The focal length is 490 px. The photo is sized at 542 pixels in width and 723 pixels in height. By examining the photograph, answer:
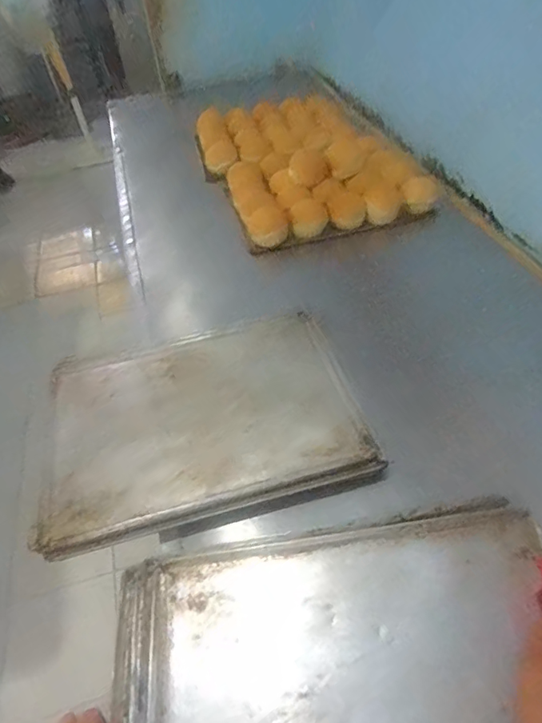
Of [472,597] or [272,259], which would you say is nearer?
[472,597]

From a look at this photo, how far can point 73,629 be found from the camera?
1.41 metres

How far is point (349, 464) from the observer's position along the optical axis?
2.164ft

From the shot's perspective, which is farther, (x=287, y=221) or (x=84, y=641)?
(x=84, y=641)

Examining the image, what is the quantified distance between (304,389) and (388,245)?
531 millimetres

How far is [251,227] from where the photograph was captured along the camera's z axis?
108.9 centimetres

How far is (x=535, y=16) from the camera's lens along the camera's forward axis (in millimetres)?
1086

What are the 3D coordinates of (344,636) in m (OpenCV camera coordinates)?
(0.078, 0.288, 0.510)

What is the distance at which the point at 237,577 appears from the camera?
1.844ft

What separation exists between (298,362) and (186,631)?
412 mm

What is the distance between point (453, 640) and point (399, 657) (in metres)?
0.06

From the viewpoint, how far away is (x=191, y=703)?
0.48 m

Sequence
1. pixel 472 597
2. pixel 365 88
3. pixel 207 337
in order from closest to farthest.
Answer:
pixel 472 597
pixel 207 337
pixel 365 88

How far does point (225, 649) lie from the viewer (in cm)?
51.3

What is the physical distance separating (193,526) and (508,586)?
0.37m

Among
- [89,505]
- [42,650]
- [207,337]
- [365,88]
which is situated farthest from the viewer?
[365,88]

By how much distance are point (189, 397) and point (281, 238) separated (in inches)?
19.49

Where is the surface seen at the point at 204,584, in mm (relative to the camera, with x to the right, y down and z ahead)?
(-77, 255, 558)

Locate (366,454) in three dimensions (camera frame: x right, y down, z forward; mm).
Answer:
(131, 127, 665)

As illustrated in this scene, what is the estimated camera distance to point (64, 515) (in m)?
0.63

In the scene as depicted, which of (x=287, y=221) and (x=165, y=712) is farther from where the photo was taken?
(x=287, y=221)

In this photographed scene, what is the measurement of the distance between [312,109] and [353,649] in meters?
1.49

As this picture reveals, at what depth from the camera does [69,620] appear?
142.0cm
